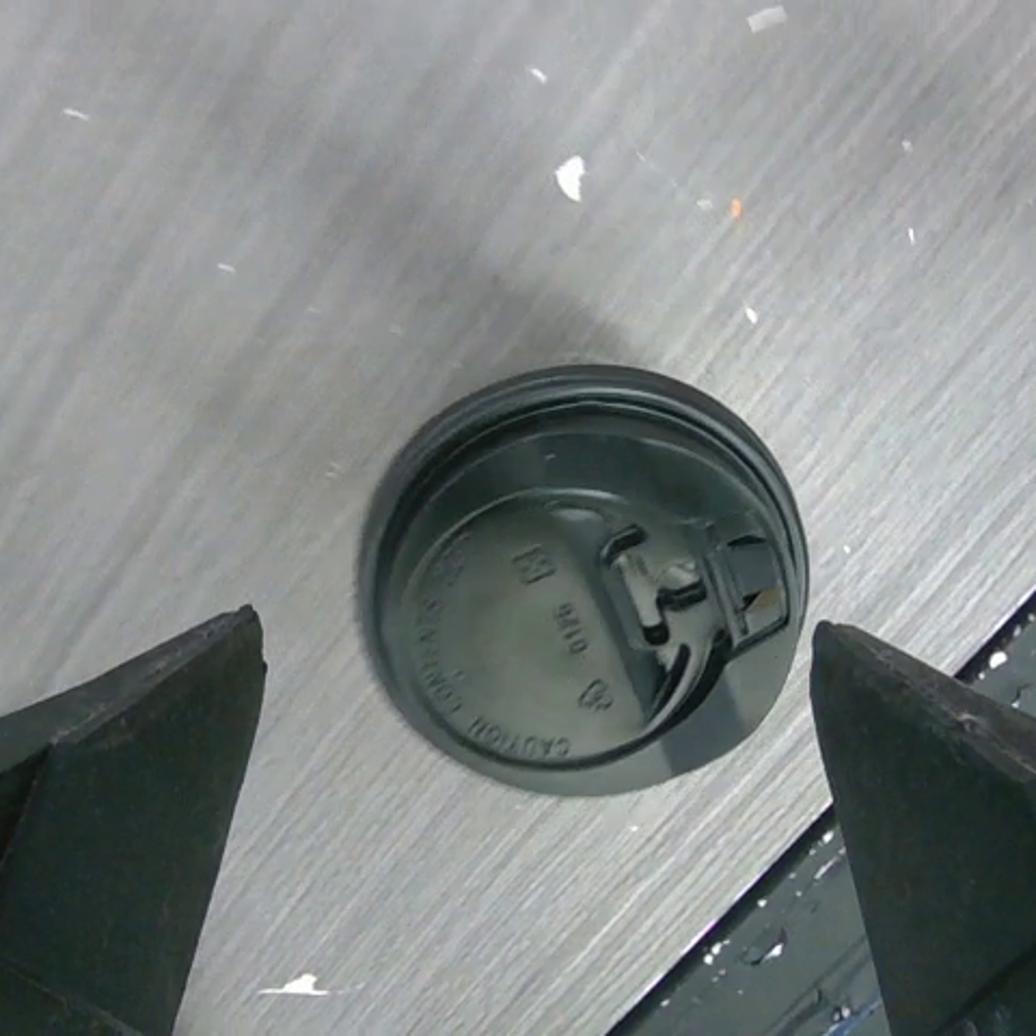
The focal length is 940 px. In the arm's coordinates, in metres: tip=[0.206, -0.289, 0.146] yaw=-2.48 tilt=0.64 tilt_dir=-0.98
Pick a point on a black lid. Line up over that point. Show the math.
Black lid: pixel (585, 540)
Where the gripper would land: (530, 591)
Gap right in the picture ≈ 0.011 m
Gap up in the picture ≈ 0.009 m
Picture right, in the arm's axes = (cos(yaw), sin(yaw)) = (cos(-2.48), sin(-2.48)) = (-0.789, -0.614)
Picture up, in the arm's axes = (-sin(yaw), cos(yaw)) = (0.614, -0.789)
Move = gap right * picture right + gap up * picture up = 0.011 * (-0.789, -0.614) + 0.009 * (0.614, -0.789) = (-0.003, -0.014) m
Goal = tip + move = (0.206, -0.289) + (-0.003, -0.014) = (0.203, -0.303) m
Distance to move = sqrt((-0.003)^2 + (-0.014)^2) = 0.014 m
Lined up already (within 0.02 m)? 0.014 < 0.02, so yes
